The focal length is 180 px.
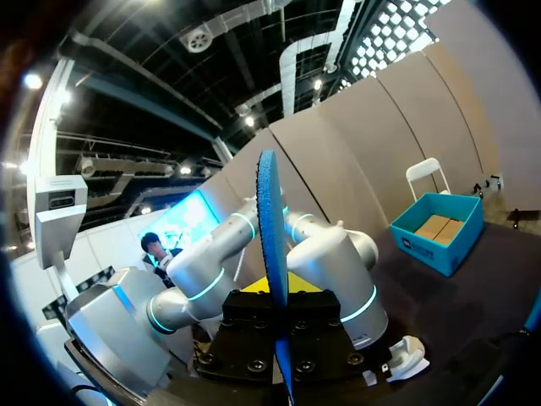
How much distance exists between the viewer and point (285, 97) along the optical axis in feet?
16.078

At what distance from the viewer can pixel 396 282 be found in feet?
1.835

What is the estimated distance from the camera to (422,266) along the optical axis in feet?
1.702

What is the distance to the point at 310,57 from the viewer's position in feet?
13.109

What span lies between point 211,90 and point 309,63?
3274mm

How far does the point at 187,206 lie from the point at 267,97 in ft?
16.470

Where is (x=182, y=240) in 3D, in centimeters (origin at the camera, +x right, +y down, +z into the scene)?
(-117.7, 38.3, 183.1)

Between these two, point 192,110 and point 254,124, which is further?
point 254,124

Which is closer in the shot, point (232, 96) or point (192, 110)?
point (192, 110)

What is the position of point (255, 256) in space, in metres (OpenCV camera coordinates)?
(-0.333, 0.606, 2.146)

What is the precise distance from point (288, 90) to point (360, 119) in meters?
4.052

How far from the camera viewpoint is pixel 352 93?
154.9cm

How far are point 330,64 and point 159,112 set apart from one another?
17.570 feet

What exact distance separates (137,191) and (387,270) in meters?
6.263

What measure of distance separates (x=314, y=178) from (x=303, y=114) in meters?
0.701

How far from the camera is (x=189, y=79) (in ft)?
9.555

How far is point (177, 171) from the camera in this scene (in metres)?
5.340

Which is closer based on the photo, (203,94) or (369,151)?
(369,151)

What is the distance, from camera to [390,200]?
1787 mm

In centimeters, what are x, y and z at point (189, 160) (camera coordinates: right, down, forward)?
(-322.7, -166.2, 545.0)

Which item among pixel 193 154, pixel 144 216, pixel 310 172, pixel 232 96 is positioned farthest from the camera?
pixel 193 154

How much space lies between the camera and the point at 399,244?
700 mm

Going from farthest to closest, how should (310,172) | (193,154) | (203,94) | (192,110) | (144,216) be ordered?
1. (193,154)
2. (192,110)
3. (203,94)
4. (144,216)
5. (310,172)
